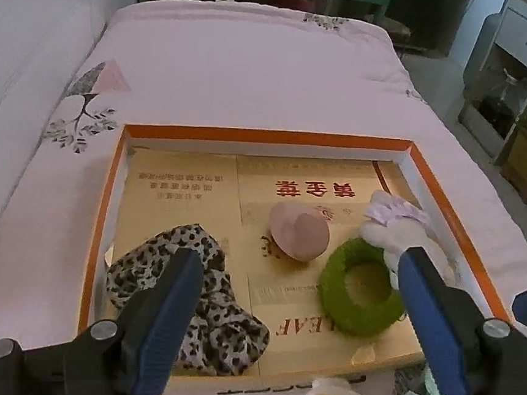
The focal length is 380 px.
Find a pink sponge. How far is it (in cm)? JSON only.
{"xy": [298, 232], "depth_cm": 26.8}
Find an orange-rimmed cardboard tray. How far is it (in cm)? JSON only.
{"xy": [111, 194], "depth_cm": 27.2}
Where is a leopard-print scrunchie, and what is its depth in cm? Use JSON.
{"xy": [209, 311], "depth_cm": 21.3}
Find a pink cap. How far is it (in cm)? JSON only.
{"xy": [399, 224], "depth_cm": 26.3}
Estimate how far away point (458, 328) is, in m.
0.076
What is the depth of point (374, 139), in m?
0.390
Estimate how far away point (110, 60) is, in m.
0.482
